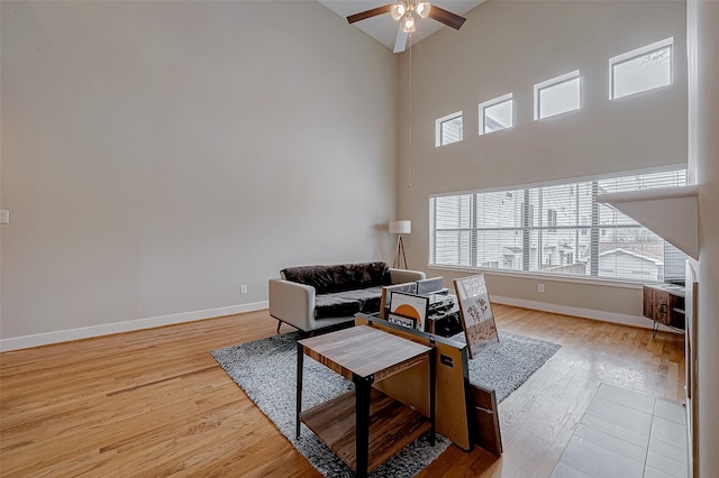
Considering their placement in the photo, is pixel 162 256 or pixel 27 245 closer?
pixel 27 245

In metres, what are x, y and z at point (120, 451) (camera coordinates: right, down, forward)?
(-1.30, 1.16, 1.62)

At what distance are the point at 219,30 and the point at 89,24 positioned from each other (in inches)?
56.0

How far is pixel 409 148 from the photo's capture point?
6.34 m

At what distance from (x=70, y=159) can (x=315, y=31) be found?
158 inches

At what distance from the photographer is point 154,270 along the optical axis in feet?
11.9

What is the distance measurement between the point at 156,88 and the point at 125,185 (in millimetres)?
1261

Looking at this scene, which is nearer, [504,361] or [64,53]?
[504,361]

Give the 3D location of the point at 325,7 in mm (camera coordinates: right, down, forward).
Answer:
(-594, -4021, 5180)

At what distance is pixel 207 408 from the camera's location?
2.00m

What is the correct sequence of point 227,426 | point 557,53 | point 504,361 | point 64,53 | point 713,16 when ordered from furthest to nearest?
point 557,53 → point 64,53 → point 504,361 → point 227,426 → point 713,16

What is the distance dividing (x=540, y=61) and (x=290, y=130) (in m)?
3.94

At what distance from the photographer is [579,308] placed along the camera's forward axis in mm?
4090

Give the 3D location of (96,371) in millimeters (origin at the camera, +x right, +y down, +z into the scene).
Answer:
(-2214, 1119, 2512)

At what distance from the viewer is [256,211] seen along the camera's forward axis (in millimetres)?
4461

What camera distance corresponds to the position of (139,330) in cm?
352

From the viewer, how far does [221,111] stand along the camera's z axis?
163 inches

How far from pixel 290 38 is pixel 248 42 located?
2.39 feet

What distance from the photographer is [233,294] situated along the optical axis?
4246 millimetres

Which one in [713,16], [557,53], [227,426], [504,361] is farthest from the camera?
[557,53]

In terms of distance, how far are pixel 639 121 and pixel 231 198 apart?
5290mm

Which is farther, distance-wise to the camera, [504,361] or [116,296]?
[116,296]

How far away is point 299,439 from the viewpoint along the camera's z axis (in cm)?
168
